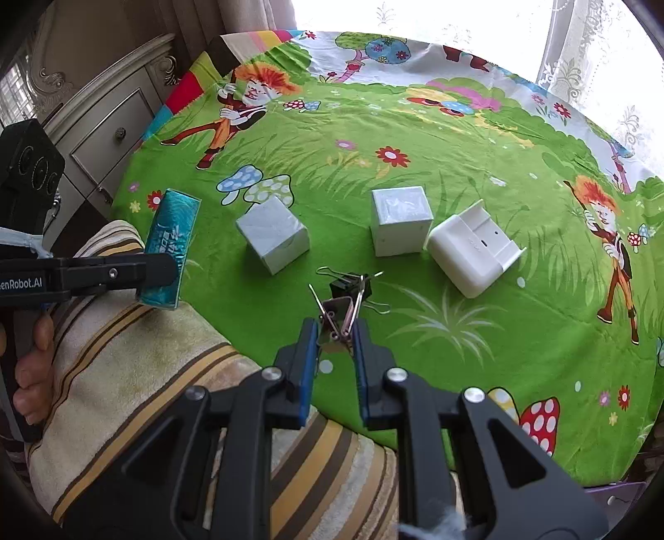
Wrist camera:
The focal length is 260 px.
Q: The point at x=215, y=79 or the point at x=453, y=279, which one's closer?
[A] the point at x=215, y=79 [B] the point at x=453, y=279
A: [B]
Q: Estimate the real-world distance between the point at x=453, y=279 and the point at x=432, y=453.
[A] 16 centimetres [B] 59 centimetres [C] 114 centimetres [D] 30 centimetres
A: [A]
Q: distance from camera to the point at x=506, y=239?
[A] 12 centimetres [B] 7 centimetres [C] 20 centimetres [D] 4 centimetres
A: [C]
